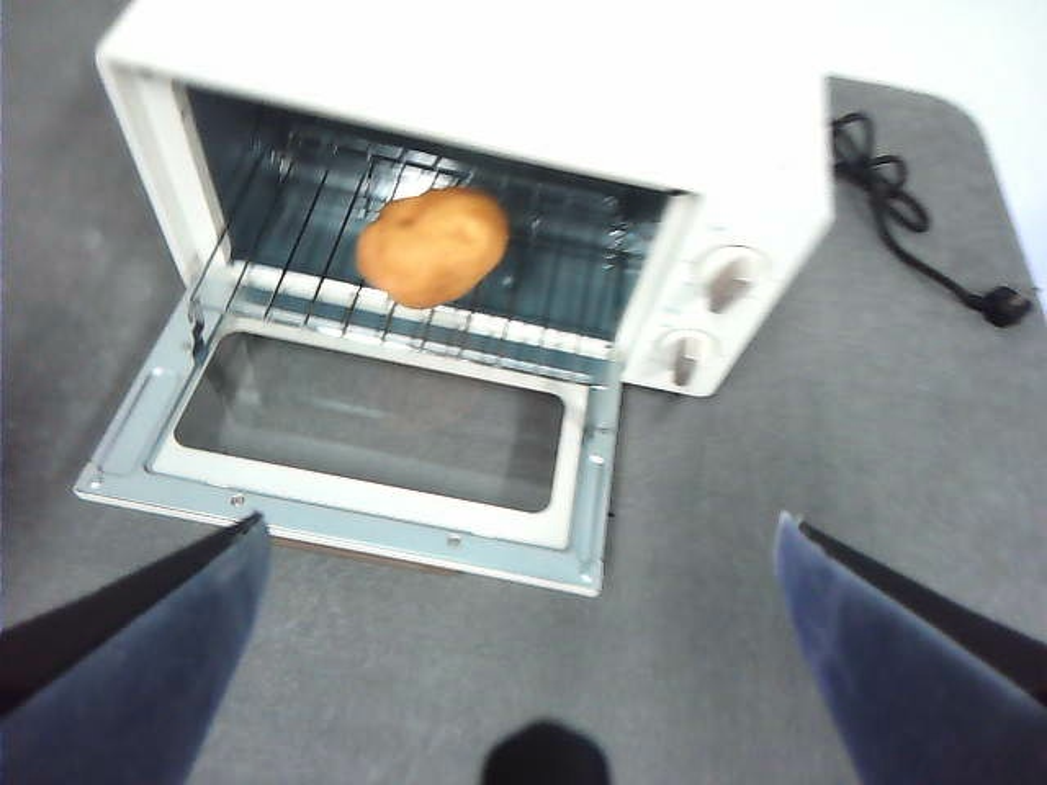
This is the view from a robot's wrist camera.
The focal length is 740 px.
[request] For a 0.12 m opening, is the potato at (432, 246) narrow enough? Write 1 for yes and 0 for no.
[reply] 1
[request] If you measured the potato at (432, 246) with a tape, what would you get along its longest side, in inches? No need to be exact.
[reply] 4 in
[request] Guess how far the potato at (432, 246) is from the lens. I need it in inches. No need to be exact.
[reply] 16 in
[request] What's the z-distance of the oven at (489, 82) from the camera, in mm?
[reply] 367 mm
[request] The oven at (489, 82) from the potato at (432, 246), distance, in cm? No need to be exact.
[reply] 9 cm
